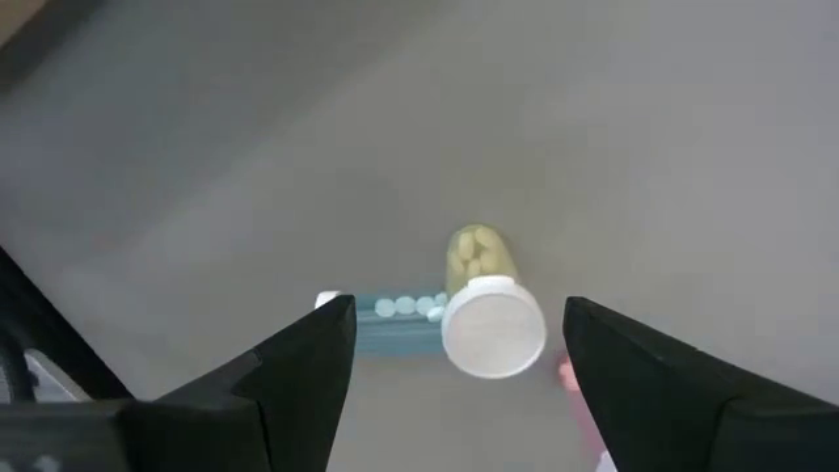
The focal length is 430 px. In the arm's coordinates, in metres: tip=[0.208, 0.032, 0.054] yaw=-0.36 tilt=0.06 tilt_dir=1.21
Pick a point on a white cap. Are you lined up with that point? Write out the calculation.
White cap: pixel (493, 320)
Where the gripper would land: (461, 308)
Error right in the image ~ 0.009 m
Error up in the image ~ -0.003 m
Image right, in the arm's axes = (cos(yaw), sin(yaw)) = (cos(-0.36), sin(-0.36)) = (0.936, -0.352)
Image up, in the arm's axes = (-sin(yaw), cos(yaw)) = (0.352, 0.936)
Move = error right * image right + error up * image up = 0.009 * (0.936, -0.352) + (-0.003) * (0.352, 0.936) = (0.007, -0.006) m
Goal = tip + move = (0.208, 0.032) + (0.007, -0.006) = (0.215, 0.026) m
Distance to move = sqrt(0.007**2 + (-0.006)**2) = 0.009 m
Lined up (within 0.02 m)? 0.009 < 0.02, so yes
